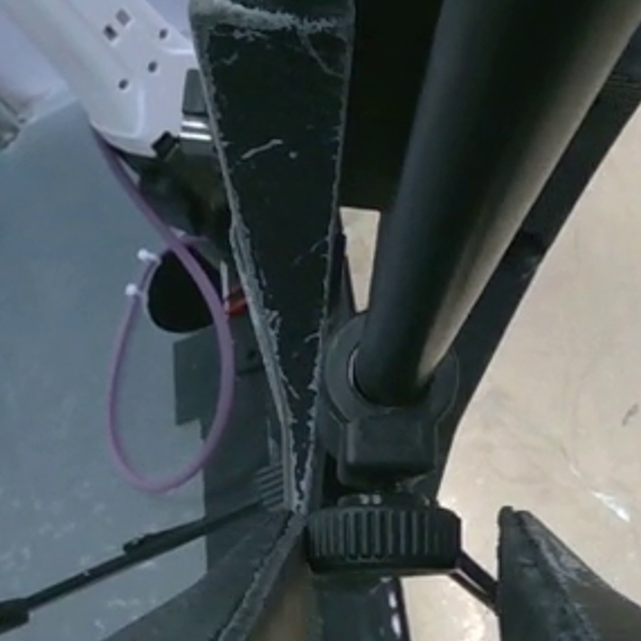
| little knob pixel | 378,540 |
